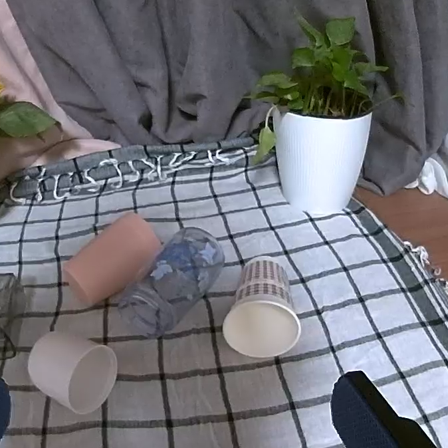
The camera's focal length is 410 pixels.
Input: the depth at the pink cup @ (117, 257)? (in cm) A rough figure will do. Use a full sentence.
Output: From the lens, the pink cup @ (117, 257) is about 47 centimetres away.
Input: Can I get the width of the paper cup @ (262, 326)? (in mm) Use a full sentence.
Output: Side to side, the width of the paper cup @ (262, 326) is about 64 millimetres.
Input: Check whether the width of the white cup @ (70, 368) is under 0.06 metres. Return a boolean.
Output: False
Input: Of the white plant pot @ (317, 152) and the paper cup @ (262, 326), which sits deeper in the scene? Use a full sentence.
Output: Of the white plant pot @ (317, 152) and the paper cup @ (262, 326), the camera is farther from the white plant pot.
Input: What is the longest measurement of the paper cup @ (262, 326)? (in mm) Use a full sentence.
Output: The span of the paper cup @ (262, 326) along its longest direction is 97 millimetres.
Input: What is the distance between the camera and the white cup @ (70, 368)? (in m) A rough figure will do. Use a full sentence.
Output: In camera coordinates, the white cup @ (70, 368) has a depth of 0.33 metres.
